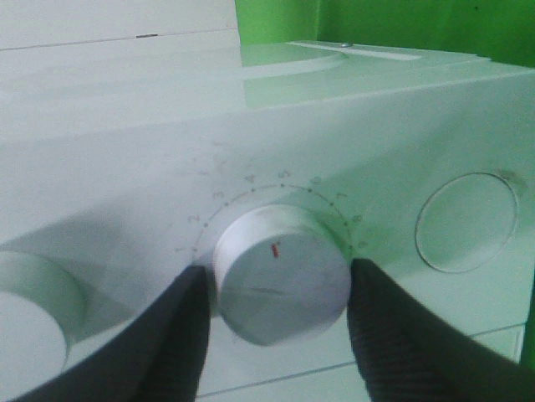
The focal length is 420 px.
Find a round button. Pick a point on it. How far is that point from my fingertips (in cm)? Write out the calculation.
Where the fingertips would meet: pixel (268, 294), depth ≈ 12.0 cm
Round button: pixel (282, 276), depth ≈ 10.7 cm
Ahead = object depth − fingertip depth = 10.7 − 12.0 = -1.3 cm
Right of the fingertips ≈ 0.4 cm
Down from the fingertips ≈ -0.8 cm
Total distance = √(ahead² + right² + down²) = √((-1.3)² + 0.4² + (-0.8)²) = 1.6 cm
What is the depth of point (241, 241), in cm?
10.7
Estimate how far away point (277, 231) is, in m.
0.10
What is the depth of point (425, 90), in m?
0.12
